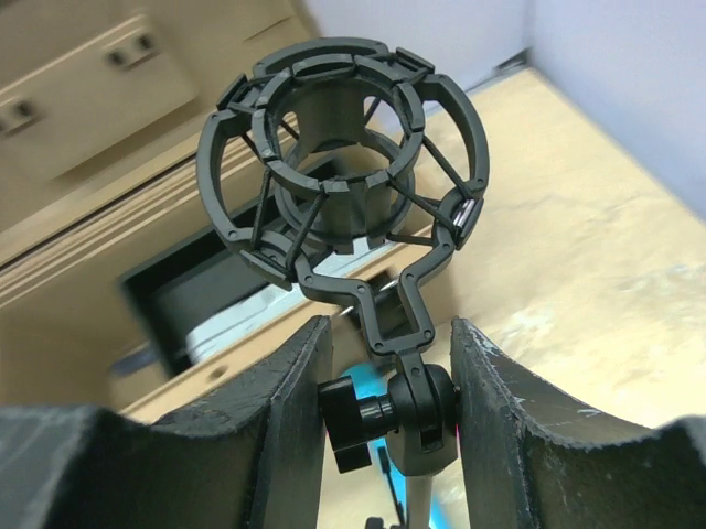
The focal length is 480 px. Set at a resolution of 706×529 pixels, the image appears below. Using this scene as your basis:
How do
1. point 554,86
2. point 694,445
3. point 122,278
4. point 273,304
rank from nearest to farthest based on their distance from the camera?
point 694,445 < point 273,304 < point 122,278 < point 554,86

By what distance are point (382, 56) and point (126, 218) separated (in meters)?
0.43

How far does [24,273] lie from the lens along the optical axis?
513 mm

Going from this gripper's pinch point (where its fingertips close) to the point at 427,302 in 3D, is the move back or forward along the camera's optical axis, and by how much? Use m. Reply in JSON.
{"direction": "forward", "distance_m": 0.316}

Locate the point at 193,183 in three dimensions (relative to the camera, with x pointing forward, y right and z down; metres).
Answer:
(0.510, -0.163, -0.083)

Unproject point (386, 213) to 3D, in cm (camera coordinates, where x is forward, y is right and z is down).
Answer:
(15.0, 1.1, -1.6)

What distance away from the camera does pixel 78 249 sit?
20.16 inches

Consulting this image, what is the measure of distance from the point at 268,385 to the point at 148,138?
488mm

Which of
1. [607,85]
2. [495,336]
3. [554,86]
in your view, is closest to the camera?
[495,336]

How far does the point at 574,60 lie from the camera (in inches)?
24.13

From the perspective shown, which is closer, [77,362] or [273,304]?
[273,304]

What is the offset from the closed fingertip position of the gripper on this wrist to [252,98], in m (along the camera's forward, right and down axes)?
(0.015, -0.045, -0.083)

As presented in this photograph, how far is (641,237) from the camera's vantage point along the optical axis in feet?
1.61

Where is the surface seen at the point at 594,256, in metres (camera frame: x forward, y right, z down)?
(0.498, 0.262, -0.009)

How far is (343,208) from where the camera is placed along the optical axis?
0.468 feet

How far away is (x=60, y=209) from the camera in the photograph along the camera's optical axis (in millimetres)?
524

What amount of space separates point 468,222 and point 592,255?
407mm

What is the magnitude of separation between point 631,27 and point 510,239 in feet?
0.85

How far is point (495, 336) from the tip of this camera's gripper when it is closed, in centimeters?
37.1

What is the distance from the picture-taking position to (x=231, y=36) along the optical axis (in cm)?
48.5

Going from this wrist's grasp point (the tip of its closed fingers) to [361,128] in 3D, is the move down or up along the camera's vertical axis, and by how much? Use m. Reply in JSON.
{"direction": "up", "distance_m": 0.078}

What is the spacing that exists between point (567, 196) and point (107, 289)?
0.54m

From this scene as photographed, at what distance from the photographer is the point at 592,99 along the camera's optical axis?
0.61 meters

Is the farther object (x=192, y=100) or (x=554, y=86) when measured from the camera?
(x=554, y=86)

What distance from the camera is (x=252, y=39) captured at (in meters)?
0.49

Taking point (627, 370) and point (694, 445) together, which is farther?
point (627, 370)

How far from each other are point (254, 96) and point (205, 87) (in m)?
0.38
